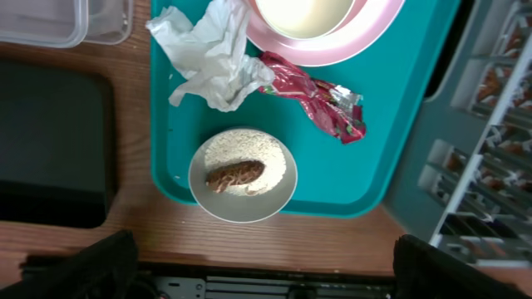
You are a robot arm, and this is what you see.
For the crinkled red wrapper at (329, 102) to switch to the other side of the gripper, must it move left or right in the camera's view?

left

If you ran np.fliplr on the photo, which side would the teal plastic tray at (346, 171) appear on, right or left?

left

